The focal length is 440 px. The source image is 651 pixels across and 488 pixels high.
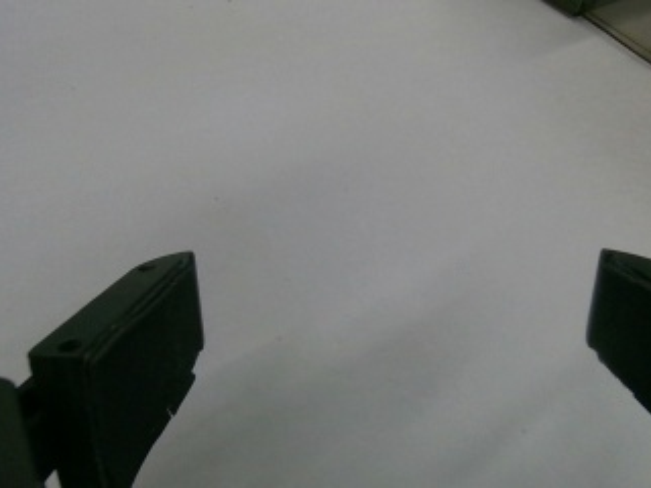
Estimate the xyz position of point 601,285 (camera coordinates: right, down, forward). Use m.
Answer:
(0.055, 0.008, 0.084)

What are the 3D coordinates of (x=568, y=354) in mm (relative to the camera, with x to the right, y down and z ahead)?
(74, 34, 130)

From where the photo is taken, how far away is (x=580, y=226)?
159mm

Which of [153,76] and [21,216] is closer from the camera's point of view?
[21,216]

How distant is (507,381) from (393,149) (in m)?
0.098

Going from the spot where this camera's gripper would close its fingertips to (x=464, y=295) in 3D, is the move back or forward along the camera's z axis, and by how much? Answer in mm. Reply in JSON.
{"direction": "forward", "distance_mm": 28}

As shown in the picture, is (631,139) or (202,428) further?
(631,139)

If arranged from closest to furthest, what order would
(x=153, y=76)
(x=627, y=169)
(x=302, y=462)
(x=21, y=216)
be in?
1. (x=302, y=462)
2. (x=21, y=216)
3. (x=627, y=169)
4. (x=153, y=76)

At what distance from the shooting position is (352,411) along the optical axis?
119 mm

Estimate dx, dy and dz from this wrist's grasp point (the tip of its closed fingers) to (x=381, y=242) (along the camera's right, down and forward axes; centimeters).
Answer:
(0.4, -0.8, 3.9)

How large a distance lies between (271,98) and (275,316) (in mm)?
104

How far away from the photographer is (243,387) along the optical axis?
122 mm

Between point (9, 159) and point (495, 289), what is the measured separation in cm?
18.0

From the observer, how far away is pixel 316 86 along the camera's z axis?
200mm

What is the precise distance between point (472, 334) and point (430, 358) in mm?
16

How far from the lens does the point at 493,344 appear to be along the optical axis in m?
0.131

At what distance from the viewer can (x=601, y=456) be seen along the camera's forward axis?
0.114 metres

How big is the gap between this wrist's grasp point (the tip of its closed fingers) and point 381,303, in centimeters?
2.8

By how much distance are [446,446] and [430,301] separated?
0.043 meters

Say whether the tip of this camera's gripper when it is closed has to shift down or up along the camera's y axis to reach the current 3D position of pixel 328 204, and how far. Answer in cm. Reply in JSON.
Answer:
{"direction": "up", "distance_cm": 2.2}

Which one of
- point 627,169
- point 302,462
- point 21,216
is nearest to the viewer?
point 302,462

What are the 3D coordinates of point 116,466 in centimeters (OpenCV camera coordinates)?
(-3.0, 3.2, 6.5)

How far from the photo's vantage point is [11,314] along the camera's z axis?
0.133 metres

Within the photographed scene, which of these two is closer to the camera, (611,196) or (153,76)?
(611,196)

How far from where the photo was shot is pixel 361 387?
0.123 meters

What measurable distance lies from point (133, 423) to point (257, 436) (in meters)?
0.053

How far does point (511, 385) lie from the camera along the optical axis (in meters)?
0.124
